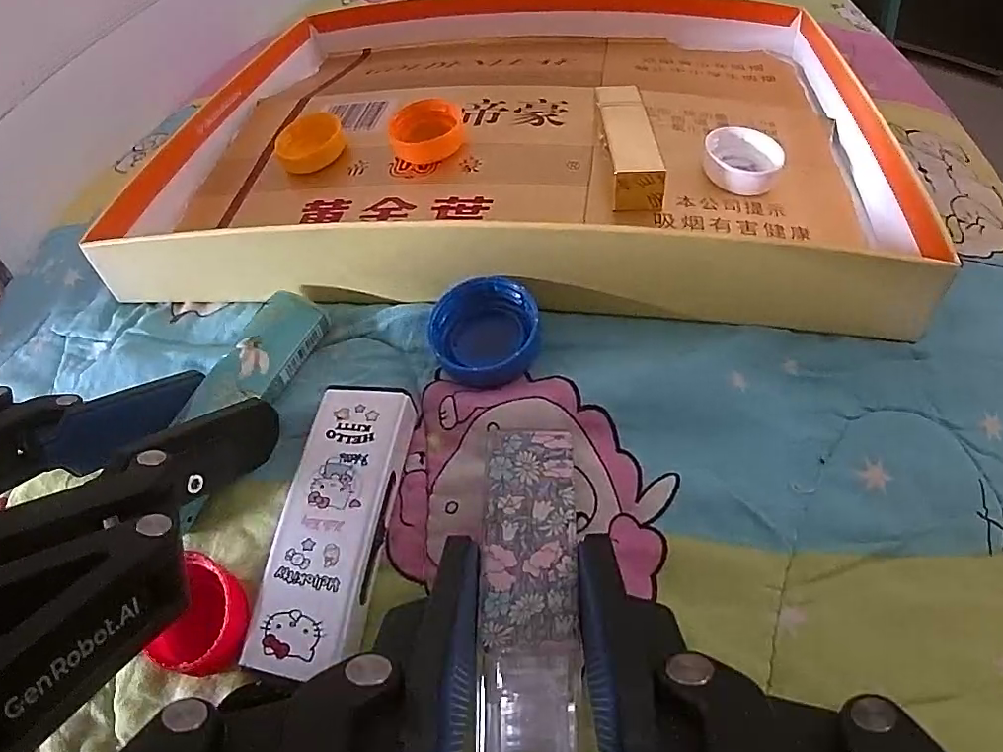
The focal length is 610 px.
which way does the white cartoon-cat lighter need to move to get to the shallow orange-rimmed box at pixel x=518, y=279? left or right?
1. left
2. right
2
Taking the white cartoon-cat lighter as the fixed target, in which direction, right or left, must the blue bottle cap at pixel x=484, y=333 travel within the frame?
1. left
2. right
1
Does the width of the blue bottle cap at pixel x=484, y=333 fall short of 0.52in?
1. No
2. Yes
1
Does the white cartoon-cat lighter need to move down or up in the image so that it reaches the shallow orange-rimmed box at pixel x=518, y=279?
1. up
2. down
1
